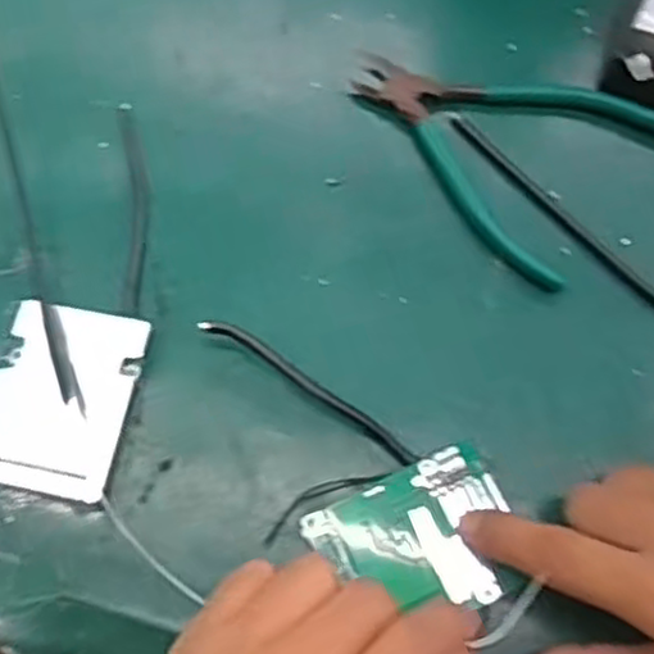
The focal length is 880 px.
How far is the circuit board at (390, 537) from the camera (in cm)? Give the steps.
Edges: (312, 512), (509, 510)
Real size: about 8.0 cm
Apparent size = sqrt((509 - 312)^2 + (512 - 510)^2) = 197 px
Distance from the camera = focal length * real size / apparent size = 880 * 8.0 / 197 = 35.7 cm
